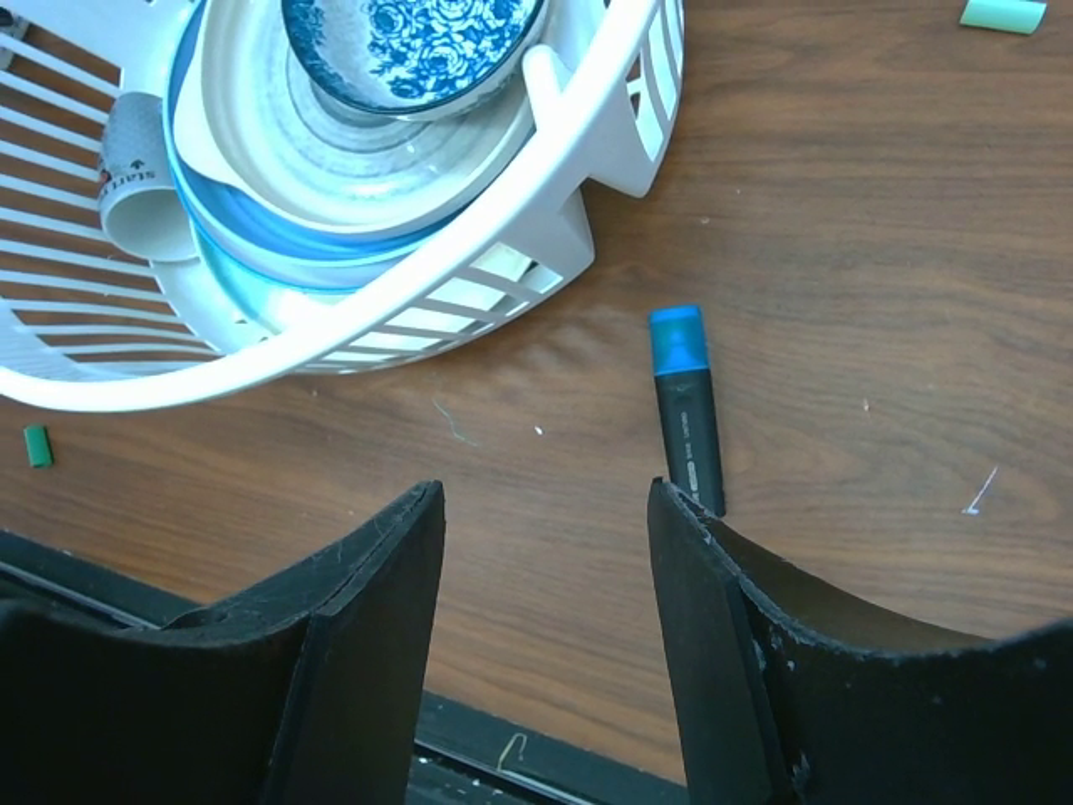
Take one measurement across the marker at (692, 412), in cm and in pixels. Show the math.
Physical size ≈ 2.6 cm
Edge pixels: (661, 417), (714, 409)
Size in the image = √((714 - 661)² + (417 - 409)²) = 54 px
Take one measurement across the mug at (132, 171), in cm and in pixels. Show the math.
Physical size ≈ 9.7 cm
Edge pixels: (116, 99), (153, 259)
Size in the image = √((153 - 116)² + (259 - 99)²) = 164 px
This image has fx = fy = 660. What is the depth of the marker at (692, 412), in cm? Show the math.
Depth = focal length × physical size / size in the image = 660 × 2.6 / 54 = 31.8 cm
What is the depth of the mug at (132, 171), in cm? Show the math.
Depth = focal length × physical size / size in the image = 660 × 9.7 / 164 = 39.0 cm
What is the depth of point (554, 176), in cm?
19.7
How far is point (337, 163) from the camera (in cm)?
33.1
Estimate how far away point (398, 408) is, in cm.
39.3
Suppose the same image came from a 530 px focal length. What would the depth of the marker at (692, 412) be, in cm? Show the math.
Depth = focal length × physical size / size in the image = 530 × 2.6 / 54 = 25.5 cm
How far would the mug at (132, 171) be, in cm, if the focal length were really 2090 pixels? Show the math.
Depth = focal length × physical size / size in the image = 2090 × 9.7 / 164 = 123.6 cm
